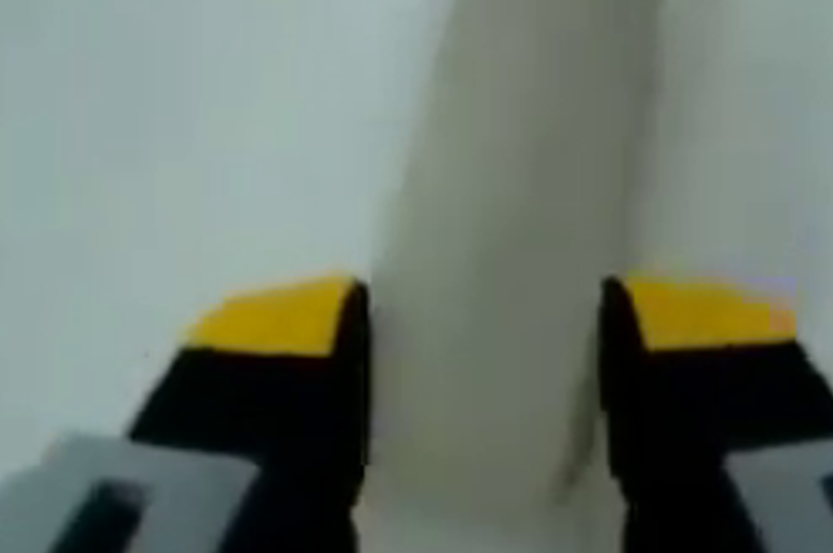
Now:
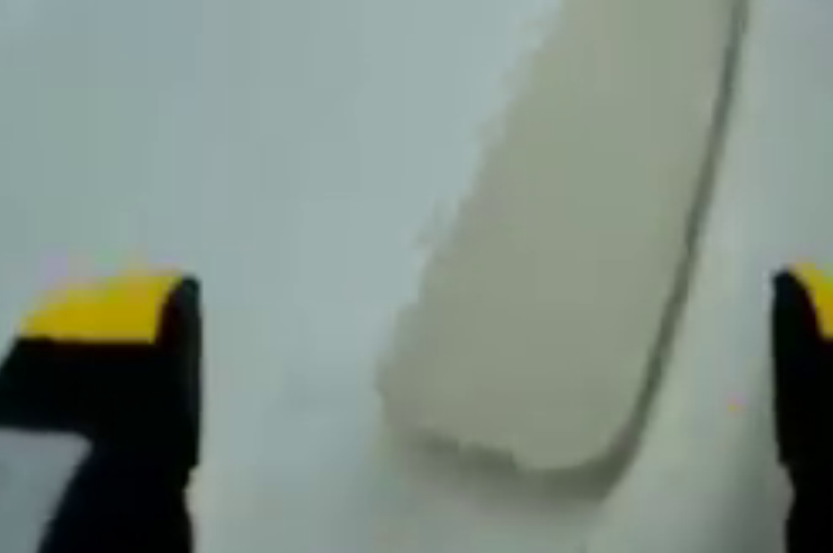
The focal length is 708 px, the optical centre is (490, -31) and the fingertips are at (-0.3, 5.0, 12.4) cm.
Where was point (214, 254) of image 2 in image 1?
[145, 259]
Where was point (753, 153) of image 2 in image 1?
[678, 135]
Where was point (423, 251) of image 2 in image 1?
[365, 257]
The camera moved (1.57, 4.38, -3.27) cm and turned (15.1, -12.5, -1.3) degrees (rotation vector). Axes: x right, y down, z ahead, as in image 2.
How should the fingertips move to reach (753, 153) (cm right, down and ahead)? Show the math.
In image 1: (678, 135)
Lens distortion: large, but it has little effect on this depth
Without the rotation = (678, 135) rotated by (-15.1, 12.5, 1.3) degrees = (884, 386)
Parallax in y = 386 - 153 = 233 px
Pixels from centre = 386 - (-31) = 417 px
Depth = (focal length · move down - pixels from centre · move ahead) / parallax = (708 · 4.38 - 417 · (-3.27)) / 233 = (3101.04 - (-1363.59)) / 233 = 4464.63 / 233 = 19.2 cm
Right of the camera ≈ 7.7 cm
Down from the camera ≈ 5.4 cm
From the fingertips = (right, down, depth) - fingertips = (7.7, 5.4, 19.2) - (-0.3, 5.0, 12.4) = (8.0, 0.4, 6.8) cm
Would the fingertips close on that exact spot? no
